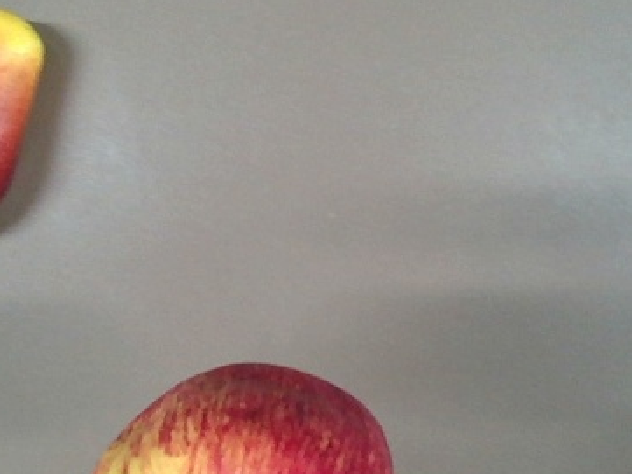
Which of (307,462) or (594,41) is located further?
(594,41)

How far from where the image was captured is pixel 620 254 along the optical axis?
376 mm

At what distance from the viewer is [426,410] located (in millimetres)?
378

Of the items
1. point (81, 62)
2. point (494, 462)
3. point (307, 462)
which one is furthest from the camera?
point (494, 462)

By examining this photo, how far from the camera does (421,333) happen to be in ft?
1.229

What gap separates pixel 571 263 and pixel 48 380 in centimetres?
29.6

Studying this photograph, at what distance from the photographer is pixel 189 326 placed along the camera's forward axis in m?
0.369

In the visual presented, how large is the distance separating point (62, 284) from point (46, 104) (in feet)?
0.315

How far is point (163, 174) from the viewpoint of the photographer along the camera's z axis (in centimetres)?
36.2

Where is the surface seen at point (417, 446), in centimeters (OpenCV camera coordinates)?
(5.7, 11.9, 37.9)

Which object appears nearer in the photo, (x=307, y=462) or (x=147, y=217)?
(x=307, y=462)

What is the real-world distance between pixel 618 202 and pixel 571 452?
5.63 inches

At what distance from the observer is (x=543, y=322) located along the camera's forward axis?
1.237 ft

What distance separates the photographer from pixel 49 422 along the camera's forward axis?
36.9cm

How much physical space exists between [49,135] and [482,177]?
232 mm

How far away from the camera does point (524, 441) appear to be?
381 mm

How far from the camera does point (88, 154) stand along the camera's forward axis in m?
0.360

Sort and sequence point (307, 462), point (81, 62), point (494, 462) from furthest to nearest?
point (494, 462)
point (81, 62)
point (307, 462)

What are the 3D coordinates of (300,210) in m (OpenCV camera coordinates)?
(-0.009, -0.014, 0.367)

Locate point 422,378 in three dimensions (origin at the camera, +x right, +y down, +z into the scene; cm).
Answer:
(5.9, 7.9, 37.7)

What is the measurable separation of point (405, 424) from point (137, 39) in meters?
0.254

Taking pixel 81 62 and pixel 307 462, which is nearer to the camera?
pixel 307 462

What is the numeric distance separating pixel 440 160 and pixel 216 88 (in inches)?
4.91
